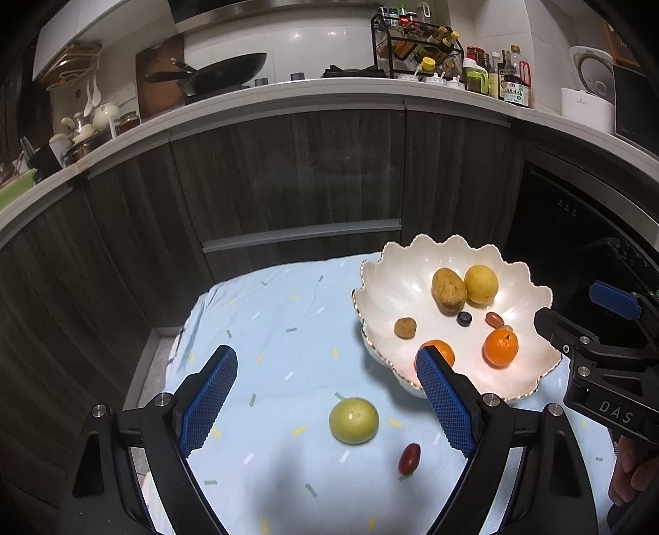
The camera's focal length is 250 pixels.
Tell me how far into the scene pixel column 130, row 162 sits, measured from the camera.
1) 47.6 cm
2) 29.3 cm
1)
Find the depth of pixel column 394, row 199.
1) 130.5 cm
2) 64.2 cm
2)
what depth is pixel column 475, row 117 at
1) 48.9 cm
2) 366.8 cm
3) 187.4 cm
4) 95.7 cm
1)
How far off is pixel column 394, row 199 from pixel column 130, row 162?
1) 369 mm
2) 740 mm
2)
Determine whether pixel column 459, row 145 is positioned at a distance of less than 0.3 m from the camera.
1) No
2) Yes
1)
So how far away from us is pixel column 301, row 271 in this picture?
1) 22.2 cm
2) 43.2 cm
2)
